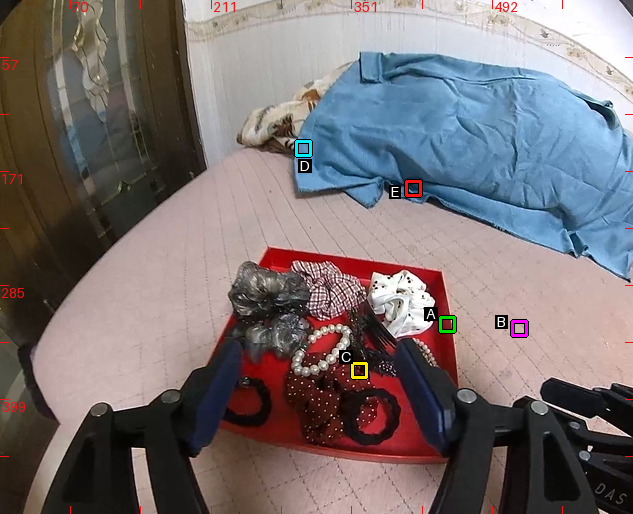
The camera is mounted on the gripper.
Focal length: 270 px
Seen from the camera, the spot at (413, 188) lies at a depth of 22.4in.
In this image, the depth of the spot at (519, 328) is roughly 11.2in.
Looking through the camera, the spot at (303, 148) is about 23.4in away.
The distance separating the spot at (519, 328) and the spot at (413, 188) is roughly 15.2in.
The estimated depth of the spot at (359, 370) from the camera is 9.5in.
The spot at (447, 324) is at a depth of 10.5in.
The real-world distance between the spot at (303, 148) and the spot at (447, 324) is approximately 19.5in.
